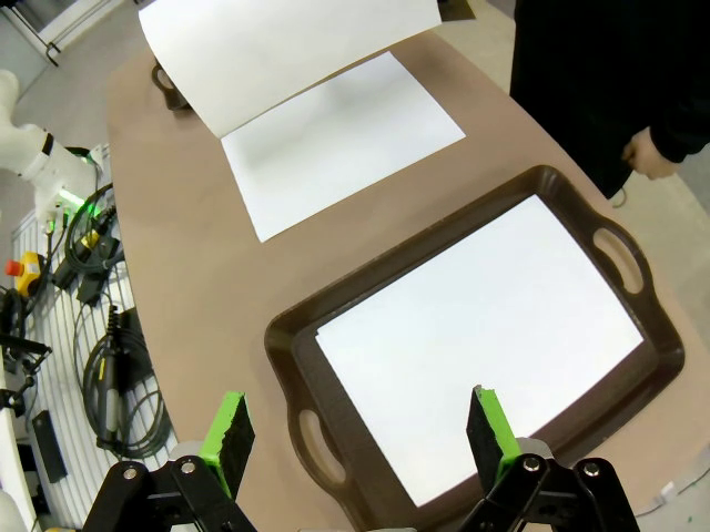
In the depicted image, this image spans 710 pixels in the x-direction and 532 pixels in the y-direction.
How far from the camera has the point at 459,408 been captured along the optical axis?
0.38 m

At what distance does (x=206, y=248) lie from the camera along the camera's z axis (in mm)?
509

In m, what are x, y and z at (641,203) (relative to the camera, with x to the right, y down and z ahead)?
(1.070, -0.279, 1.224)

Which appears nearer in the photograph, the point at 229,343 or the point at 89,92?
the point at 229,343

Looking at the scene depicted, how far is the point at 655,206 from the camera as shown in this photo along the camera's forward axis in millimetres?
1208

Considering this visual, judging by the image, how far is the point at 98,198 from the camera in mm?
771

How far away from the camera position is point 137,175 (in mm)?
592

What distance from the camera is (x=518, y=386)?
37.1 centimetres

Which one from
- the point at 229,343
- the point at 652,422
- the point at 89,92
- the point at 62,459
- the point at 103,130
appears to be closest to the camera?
the point at 652,422

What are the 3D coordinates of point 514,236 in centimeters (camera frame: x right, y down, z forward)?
(17.5, -4.6, 42.4)

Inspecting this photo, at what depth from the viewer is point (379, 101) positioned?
1.750ft

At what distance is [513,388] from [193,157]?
0.55 metres

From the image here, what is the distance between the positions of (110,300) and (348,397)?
0.57 meters

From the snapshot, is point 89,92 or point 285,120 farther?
point 89,92

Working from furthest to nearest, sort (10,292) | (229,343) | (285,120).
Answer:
(10,292) > (285,120) > (229,343)

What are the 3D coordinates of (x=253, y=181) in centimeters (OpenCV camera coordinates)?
(-14.3, -13.3, 52.9)

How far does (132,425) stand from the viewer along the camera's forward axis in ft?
1.97

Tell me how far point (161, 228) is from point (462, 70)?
1.650 feet

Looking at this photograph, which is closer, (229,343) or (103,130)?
(229,343)

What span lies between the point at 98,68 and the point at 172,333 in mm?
3333

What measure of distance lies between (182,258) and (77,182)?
1.603ft

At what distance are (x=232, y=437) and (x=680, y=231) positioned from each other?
1.65 meters

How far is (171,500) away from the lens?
0.09m
